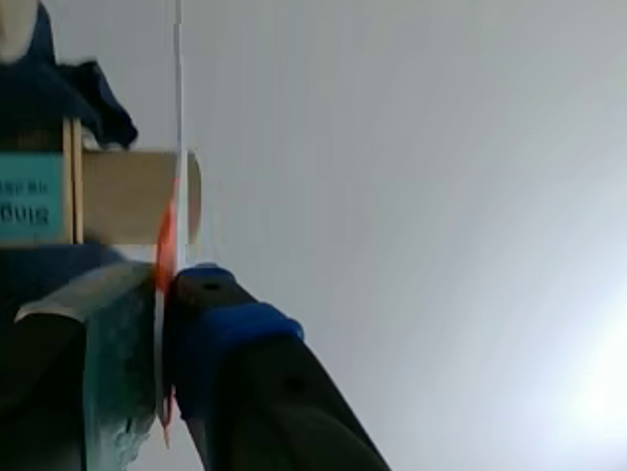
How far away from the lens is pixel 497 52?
107.2cm

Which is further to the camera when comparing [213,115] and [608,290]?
[608,290]

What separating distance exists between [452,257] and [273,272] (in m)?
0.302

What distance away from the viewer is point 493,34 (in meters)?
1.054

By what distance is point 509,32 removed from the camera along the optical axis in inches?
41.51

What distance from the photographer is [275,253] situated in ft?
4.192

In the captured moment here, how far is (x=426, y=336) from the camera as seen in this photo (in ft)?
4.792

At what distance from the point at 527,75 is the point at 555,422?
0.905 meters

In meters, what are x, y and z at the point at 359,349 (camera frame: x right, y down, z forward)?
(0.085, 0.218, 1.475)

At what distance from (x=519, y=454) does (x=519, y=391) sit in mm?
269

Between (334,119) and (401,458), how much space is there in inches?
37.95

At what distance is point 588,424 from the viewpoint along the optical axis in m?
1.726

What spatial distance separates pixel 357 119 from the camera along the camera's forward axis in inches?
43.88

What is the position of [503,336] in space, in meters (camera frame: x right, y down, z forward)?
(0.353, 0.190, 1.478)

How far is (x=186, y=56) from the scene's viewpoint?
102.0cm

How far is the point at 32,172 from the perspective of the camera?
0.557 metres

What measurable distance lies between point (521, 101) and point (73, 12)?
0.622 m

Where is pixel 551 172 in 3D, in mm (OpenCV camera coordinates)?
(358, -95, 1215)

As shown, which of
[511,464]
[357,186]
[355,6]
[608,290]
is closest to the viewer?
[355,6]

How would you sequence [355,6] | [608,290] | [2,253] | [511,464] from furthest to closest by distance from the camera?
[511,464] → [608,290] → [355,6] → [2,253]

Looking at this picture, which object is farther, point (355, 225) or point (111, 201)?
point (355, 225)

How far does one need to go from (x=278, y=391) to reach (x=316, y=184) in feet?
3.603
